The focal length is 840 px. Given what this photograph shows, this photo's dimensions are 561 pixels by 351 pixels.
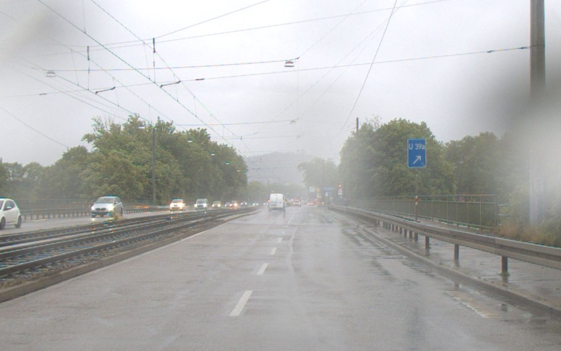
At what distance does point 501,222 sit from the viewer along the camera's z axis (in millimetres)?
30052

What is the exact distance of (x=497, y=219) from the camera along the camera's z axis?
30.2 metres

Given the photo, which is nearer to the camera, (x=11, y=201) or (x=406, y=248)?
(x=406, y=248)

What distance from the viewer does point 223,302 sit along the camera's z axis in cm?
1231

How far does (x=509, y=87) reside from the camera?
26.8 meters

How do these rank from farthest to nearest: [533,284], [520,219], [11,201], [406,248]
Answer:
[11,201] > [520,219] > [406,248] > [533,284]

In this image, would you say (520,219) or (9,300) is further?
(520,219)

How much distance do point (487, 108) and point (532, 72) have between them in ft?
5.82

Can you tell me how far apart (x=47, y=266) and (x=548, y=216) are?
16.8 meters

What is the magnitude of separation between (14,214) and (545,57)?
29.2 m

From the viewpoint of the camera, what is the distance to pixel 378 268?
27.6 metres

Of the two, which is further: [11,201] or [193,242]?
[11,201]

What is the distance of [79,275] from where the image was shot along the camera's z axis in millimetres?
15981

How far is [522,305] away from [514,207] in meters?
16.2

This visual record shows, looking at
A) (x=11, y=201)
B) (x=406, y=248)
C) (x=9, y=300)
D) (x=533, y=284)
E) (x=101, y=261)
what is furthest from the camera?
(x=11, y=201)

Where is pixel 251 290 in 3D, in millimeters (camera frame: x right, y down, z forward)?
(-474, 1802, 13792)

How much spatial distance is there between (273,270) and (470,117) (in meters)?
11.8

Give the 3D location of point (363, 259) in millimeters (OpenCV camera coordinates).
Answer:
(2746, 2659, 27611)

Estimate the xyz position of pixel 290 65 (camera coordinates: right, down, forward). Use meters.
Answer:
(0.62, -6.03, 48.40)

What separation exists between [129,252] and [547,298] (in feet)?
38.9

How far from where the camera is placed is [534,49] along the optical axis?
2649cm

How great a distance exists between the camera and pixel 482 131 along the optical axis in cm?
2705

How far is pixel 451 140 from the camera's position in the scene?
27.3 m
